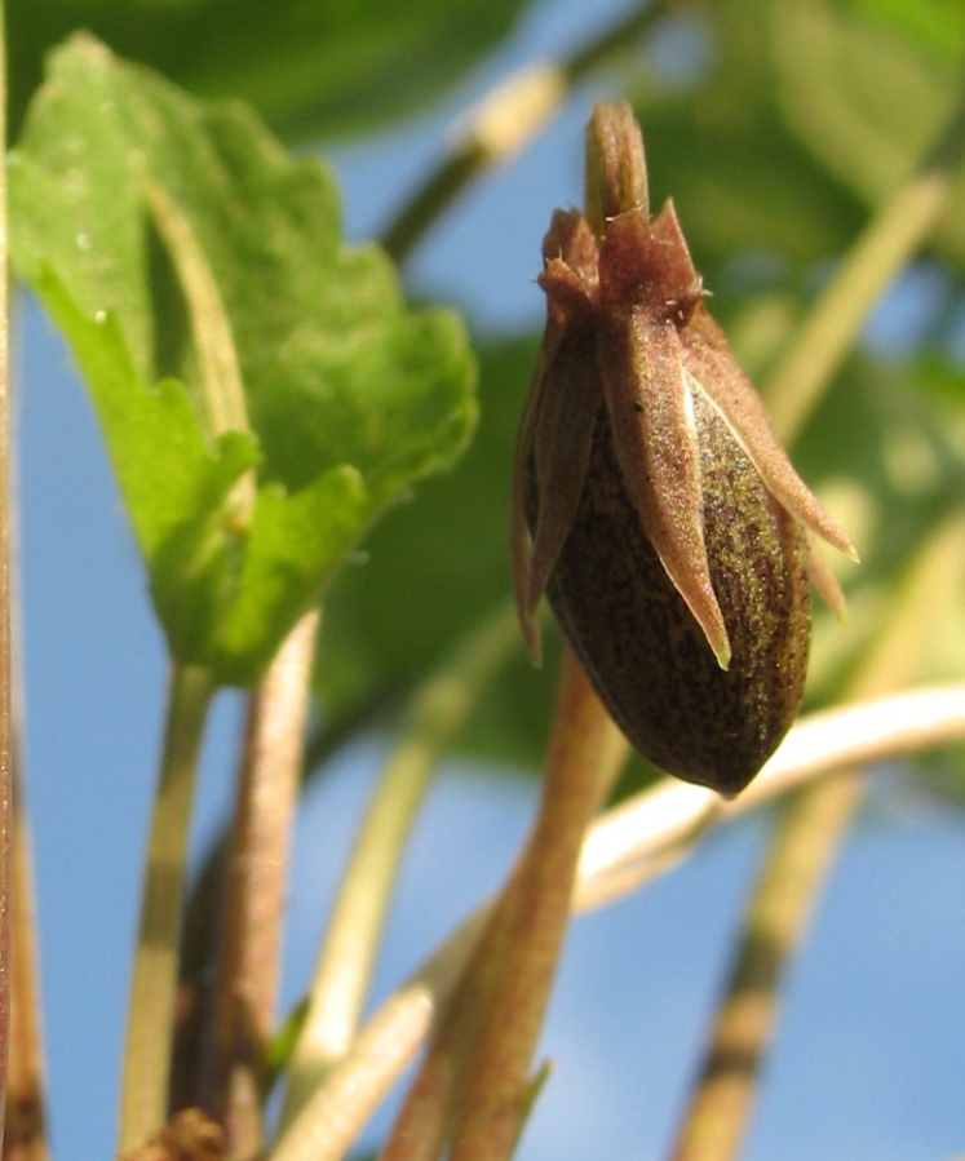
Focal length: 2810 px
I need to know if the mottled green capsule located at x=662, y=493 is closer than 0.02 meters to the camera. no
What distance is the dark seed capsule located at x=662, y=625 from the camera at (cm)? 4.7 centimeters
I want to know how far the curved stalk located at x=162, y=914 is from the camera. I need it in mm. 52 millimeters
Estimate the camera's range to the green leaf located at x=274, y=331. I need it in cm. 6.0 centimeters
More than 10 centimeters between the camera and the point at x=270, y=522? no
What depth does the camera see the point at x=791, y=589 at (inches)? 1.9 inches
